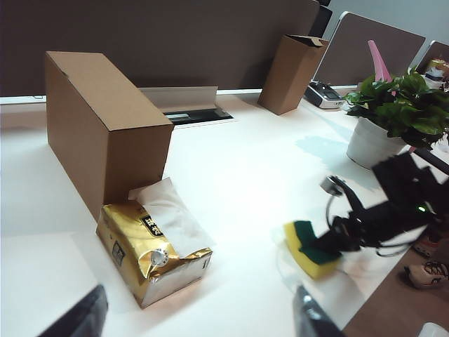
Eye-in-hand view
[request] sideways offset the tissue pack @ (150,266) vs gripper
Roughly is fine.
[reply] About 0.09 m left, I think.
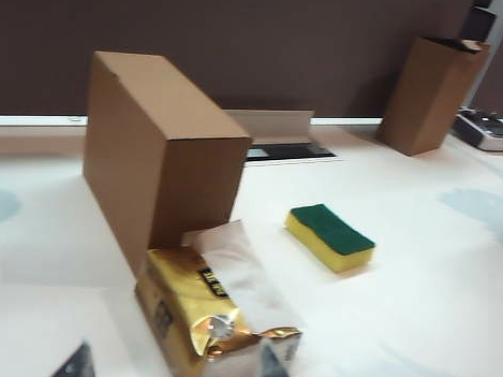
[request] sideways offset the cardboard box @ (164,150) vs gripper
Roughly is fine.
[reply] About 0.04 m left, I think.
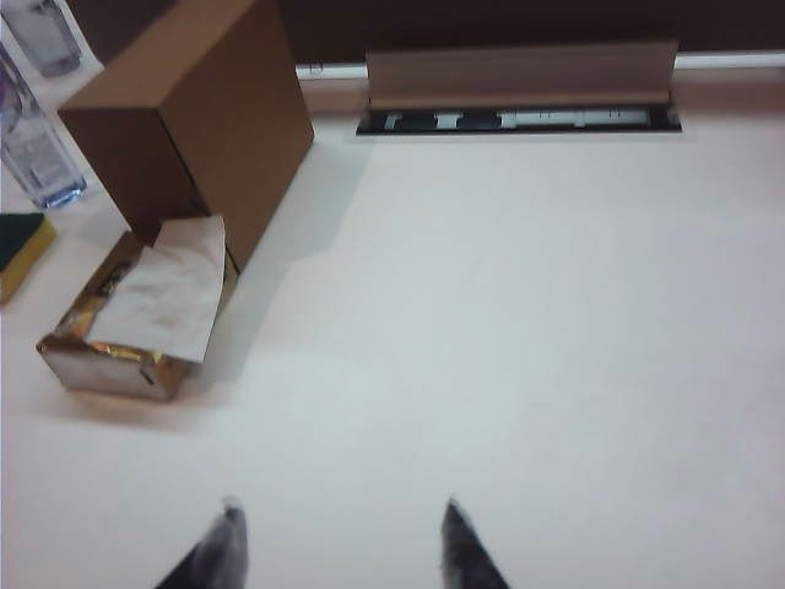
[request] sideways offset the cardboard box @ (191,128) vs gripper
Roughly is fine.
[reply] About 0.17 m left, I think.
